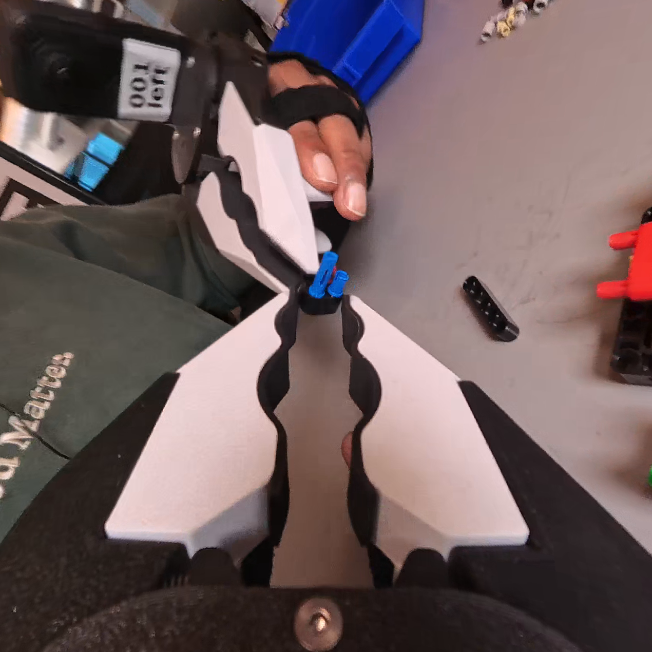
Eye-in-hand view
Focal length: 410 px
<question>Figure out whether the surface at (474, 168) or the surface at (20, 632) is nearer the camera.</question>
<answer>the surface at (20, 632)</answer>
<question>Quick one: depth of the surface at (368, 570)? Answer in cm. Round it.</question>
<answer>~17 centimetres</answer>
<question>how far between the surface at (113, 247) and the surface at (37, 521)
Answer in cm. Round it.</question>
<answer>~41 centimetres</answer>
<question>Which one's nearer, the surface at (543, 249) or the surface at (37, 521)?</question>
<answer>the surface at (37, 521)</answer>
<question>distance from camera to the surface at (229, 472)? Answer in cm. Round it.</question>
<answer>~7 centimetres</answer>
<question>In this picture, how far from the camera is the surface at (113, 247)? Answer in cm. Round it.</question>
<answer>~42 centimetres</answer>
